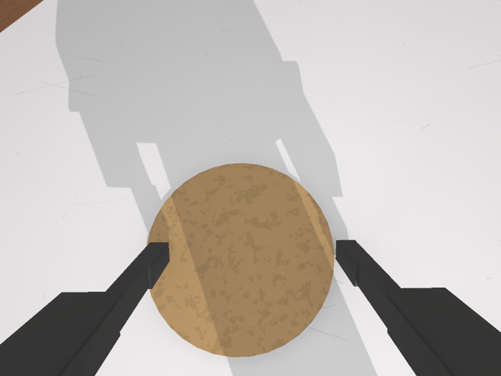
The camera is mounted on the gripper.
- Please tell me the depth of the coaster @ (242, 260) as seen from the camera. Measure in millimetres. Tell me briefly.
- The z-distance from the camera to the coaster @ (242, 260) is 150 mm.
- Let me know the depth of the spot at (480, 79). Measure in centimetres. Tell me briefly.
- The estimated depth of the spot at (480, 79) from the camera is 17.4 cm.
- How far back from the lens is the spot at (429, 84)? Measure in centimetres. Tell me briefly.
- The z-distance from the camera to the spot at (429, 84) is 17.5 cm.
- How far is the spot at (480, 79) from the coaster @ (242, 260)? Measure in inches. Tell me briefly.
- Taking depth into account, the spot at (480, 79) and the coaster @ (242, 260) are 6.6 in apart.
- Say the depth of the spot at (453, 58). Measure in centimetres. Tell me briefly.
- The spot at (453, 58) lies at roughly 17.9 cm from the camera.
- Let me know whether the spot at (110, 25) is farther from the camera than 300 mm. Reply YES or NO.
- NO
